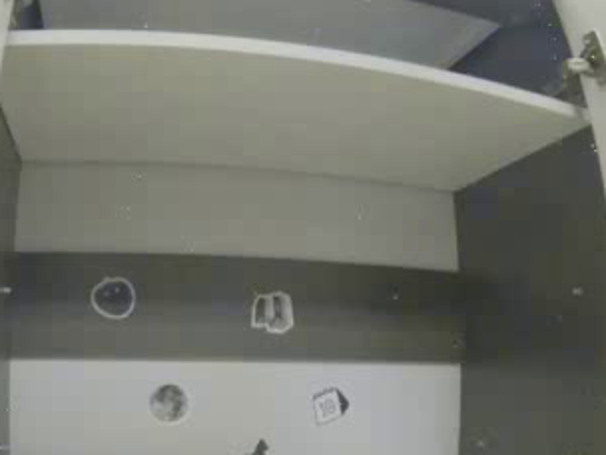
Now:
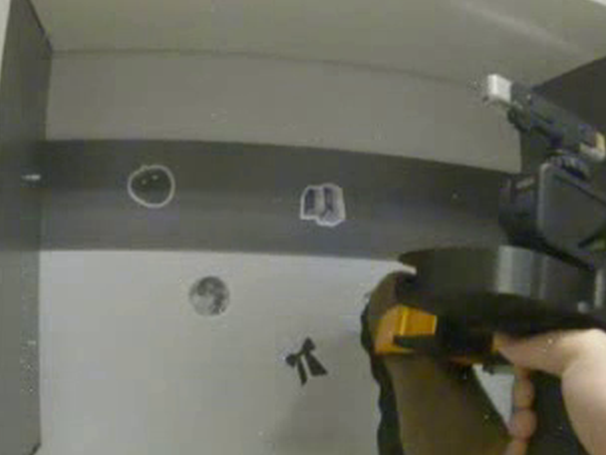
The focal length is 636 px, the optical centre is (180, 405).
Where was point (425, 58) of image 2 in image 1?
[364, 164]
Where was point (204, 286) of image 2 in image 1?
[163, 393]
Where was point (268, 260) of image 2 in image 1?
[222, 367]
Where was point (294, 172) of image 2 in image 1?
[245, 282]
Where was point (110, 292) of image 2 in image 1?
[77, 400]
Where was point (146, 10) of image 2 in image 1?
[110, 130]
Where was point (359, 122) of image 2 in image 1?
[304, 232]
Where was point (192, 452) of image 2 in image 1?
out of view
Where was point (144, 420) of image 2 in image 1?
out of view
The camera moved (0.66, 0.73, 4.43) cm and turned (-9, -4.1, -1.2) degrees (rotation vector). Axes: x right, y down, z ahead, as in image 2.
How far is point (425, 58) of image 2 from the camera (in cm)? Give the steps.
Same point in image 1: (364, 164)
Lens distortion: too large to triangulate
Depth by eye ≈ 47.4 cm
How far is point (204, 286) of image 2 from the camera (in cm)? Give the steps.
Same point in image 1: (163, 393)
Lens distortion: too large to triangulate
Depth by eye ≈ 53.7 cm
